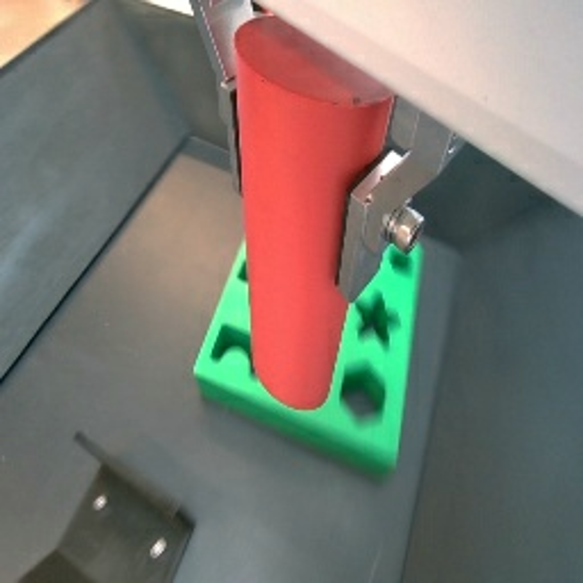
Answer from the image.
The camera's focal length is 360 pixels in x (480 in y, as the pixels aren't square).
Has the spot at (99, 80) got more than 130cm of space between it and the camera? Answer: Nope.
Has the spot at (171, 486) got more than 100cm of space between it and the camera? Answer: Nope.
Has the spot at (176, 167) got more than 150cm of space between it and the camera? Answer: Nope.
